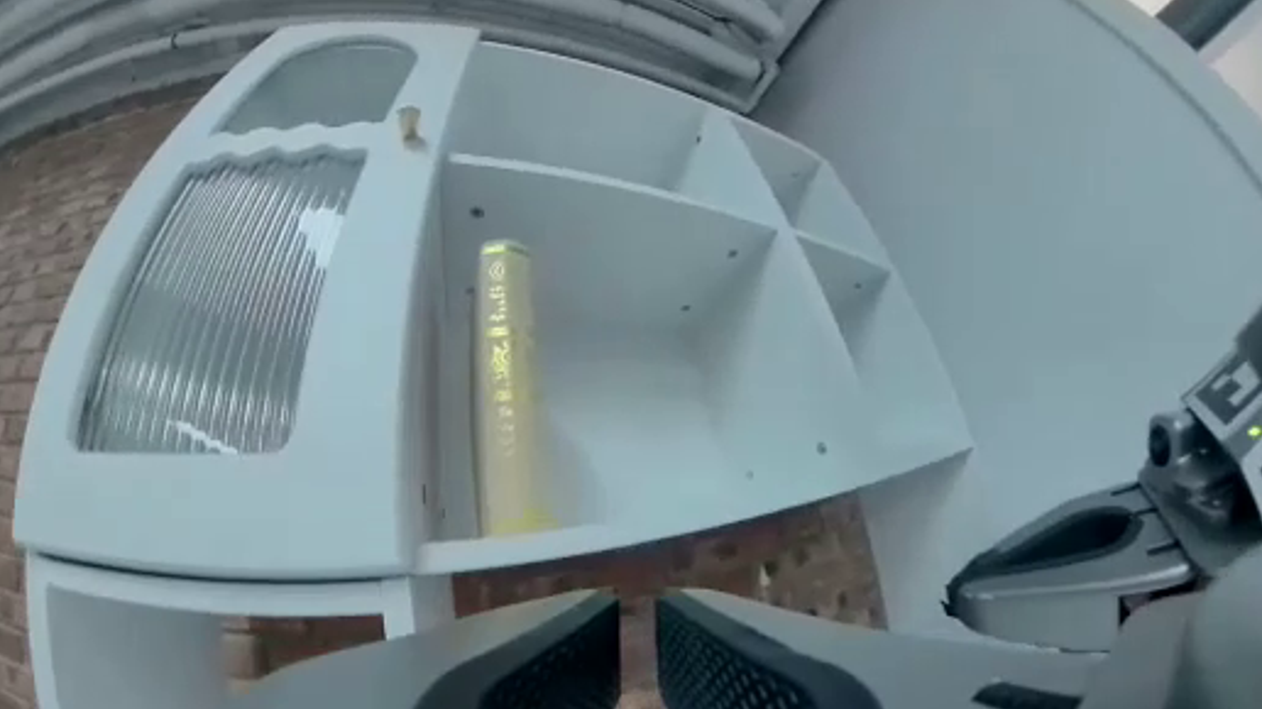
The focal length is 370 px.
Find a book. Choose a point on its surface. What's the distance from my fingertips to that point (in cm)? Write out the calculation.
Where the fingertips would meet: at (667, 570), depth ≈ 11.0 cm
Book: at (502, 387), depth ≈ 23.8 cm
Forward = object depth − fingertip depth = 23.8 − 11.0 = 12.8 cm
Right of the fingertips ≈ -10.1 cm
Down from the fingertips ≈ -6.2 cm
Total distance = √(forward² + right² + down²) = √(12.8² + (-10.1)² + (-6.2)²) = 17.4 cm
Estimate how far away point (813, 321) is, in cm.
40.0
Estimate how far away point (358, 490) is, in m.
0.150
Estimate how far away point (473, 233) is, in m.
0.352
